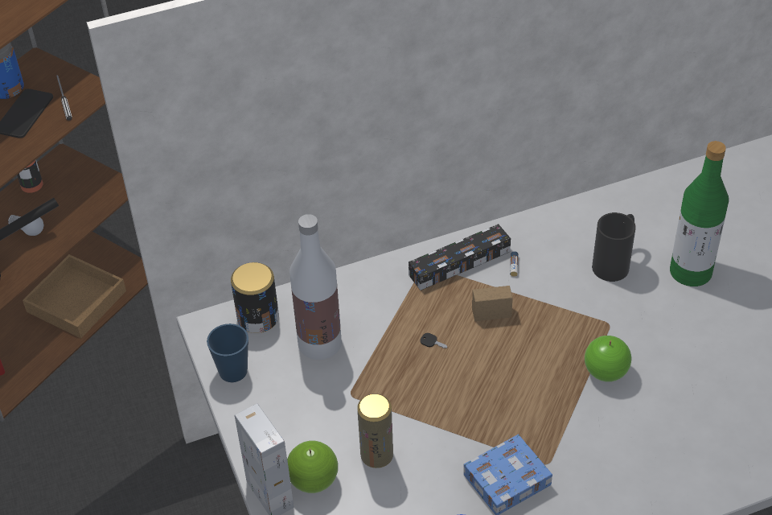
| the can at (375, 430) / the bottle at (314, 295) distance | 0.25 m |
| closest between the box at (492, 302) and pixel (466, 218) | the box at (492, 302) |
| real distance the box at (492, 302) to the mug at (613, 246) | 0.24 m |
